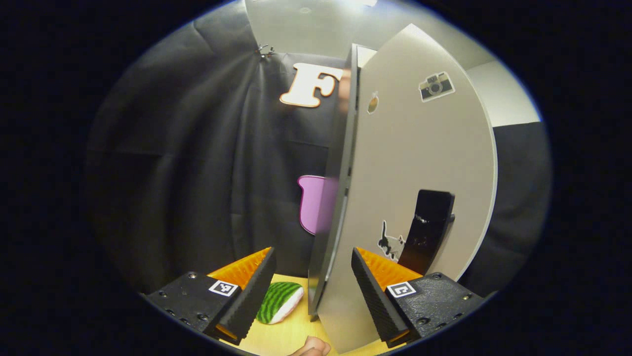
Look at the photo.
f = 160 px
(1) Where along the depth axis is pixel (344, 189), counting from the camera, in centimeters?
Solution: It's 29 cm away.
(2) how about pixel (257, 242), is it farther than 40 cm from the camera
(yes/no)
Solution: yes
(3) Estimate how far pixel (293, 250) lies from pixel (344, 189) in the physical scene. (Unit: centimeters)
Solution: They're about 54 cm apart.
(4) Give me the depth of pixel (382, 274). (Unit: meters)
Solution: I'd estimate 0.09 m.
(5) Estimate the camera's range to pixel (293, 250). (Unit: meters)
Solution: 0.67 m or so.
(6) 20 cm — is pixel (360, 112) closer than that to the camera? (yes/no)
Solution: no
